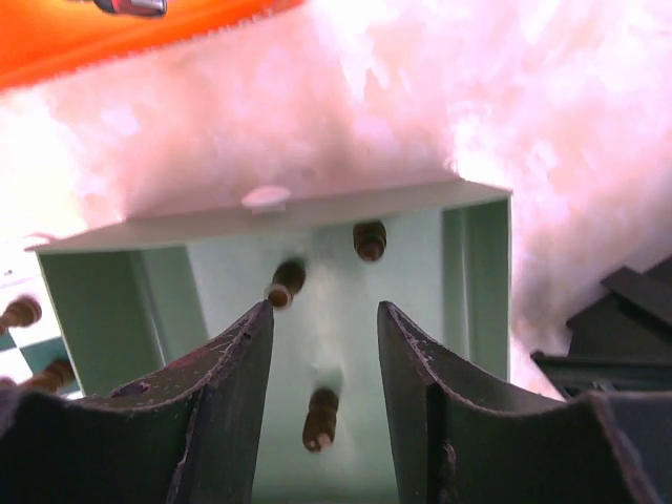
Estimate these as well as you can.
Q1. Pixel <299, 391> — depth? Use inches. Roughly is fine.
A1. I'd say 9 inches.

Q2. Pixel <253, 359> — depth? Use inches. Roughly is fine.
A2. I'd say 4 inches.

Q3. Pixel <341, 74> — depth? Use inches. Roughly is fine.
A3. I'd say 8 inches.

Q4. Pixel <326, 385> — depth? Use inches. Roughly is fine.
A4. I'd say 9 inches.

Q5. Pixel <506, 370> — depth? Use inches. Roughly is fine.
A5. I'd say 6 inches.

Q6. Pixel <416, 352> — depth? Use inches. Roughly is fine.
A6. I'd say 4 inches.

